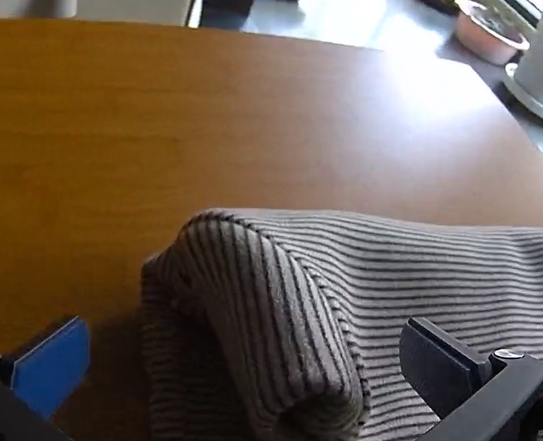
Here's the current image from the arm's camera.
Q: Distance of the surface at (46, 404) from the lens? Roughly is fine.
A: Approximately 108 millimeters.
Q: The surface at (442, 12) and the surface at (21, 134): which of them is farther from the lens?
A: The surface at (442, 12), by depth.
Q: Between the surface at (226, 72) and the surface at (46, 404), what's the distance? Roughly is fine.
A: Best guess: 297 millimeters.
Q: camera to the surface at (532, 6) distance pls
Roughly is fine.
A: Depth: 2217 millimeters.
Q: Find the distance between the surface at (180, 185) and the camera. Roughly is fine.
A: 280 millimeters, roughly.
Q: Estimate, in the real 3D scene, the distance from the surface at (117, 436) to the surface at (21, 134). Roughly is fine.
A: Around 170 millimeters.
Q: Nearer to camera: the surface at (226, 72), or the surface at (117, 436)?
A: The surface at (117, 436) is closest.
Q: Measure the straight-line distance from the surface at (442, 12) to the surface at (180, 185). Roughly is fine.
A: That's roughly 2431 millimeters.
